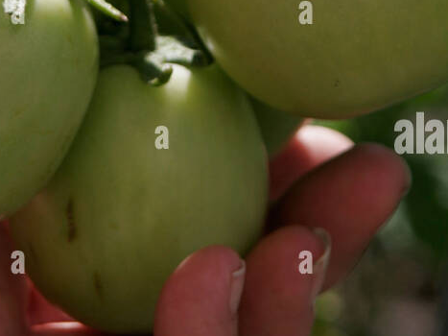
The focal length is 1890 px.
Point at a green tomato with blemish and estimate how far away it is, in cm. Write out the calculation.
Location: (145, 193)
Edge pixels: (55, 302), (236, 86)
Size in pixels = sqrt((236 - 55)^2 + (302 - 86)^2) = 282 px
Real size ≈ 5.5 cm
Depth = focal length * real size / size in pixels = 1890 * 5.5 / 282 = 36.9 cm
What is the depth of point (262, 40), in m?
0.35
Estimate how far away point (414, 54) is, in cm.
34.5
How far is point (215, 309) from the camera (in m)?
0.35
